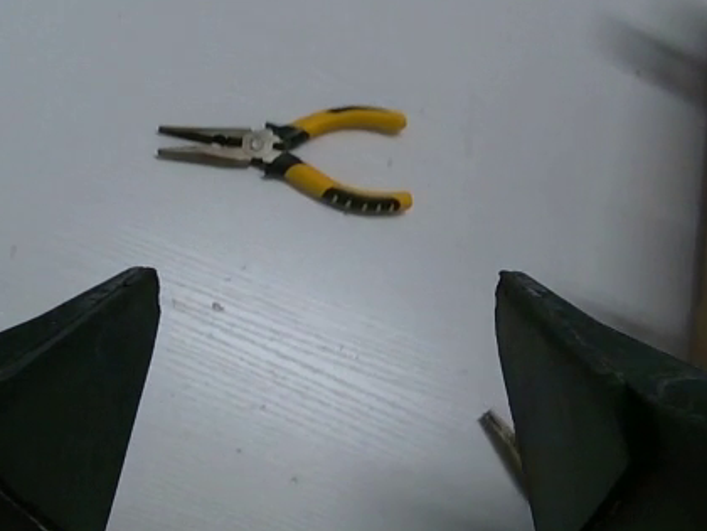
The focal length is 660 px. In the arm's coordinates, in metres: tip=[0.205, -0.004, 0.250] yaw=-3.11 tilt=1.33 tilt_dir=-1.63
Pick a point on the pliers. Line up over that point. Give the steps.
Pliers: at (265, 149)
Where the gripper would land: (189, 415)
Offset right in the image ≈ 0.028 m
Offset up in the image ≈ 0.162 m
Image right, in the arm's axes = (cos(yaw), sin(yaw)) = (cos(-3.11), sin(-3.11)) = (-1.000, -0.032)
Image up, in the arm's axes = (-sin(yaw), cos(yaw)) = (0.032, -1.000)
Move = offset right × image right + offset up × image up = 0.028 × (-1.000, -0.032) + 0.162 × (0.032, -1.000) = (-0.023, -0.163) m
Target = tip + move = (0.205, -0.004) + (-0.023, -0.163) = (0.182, -0.167) m
Distance to move = √((-0.023)² + (-0.163)²) = 0.165 m
Lined up to begin with (within 0.02 m)? 0.165 ≥ 0.02, so no
